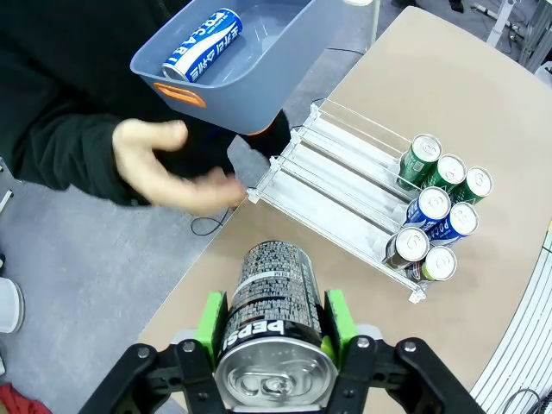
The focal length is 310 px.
**Question:** What's the camera-distance offset of the spot at pixel (65, 317) beyond the spot at pixel (458, 336)?
**Answer:** The distance from the camera to the spot at pixel (65, 317) minus the distance to the spot at pixel (458, 336) comes out to 3.3 feet.

**Question:** What's the camera-distance offset of the spot at pixel (469, 17) beyond the spot at pixel (470, 264)?
**Answer:** The distance from the camera to the spot at pixel (469, 17) minus the distance to the spot at pixel (470, 264) comes out to 4.3 feet.

**Question:** What's the camera-distance offset of the spot at pixel (61, 342) beyond the spot at pixel (482, 131)?
**Answer:** The distance from the camera to the spot at pixel (61, 342) minus the distance to the spot at pixel (482, 131) comes out to 2.8 feet.

**Question:** Along the viewing direction, how far away is the spot at pixel (191, 221)?
**Answer:** Looking through the camera, the spot at pixel (191, 221) is about 5.2 feet away.

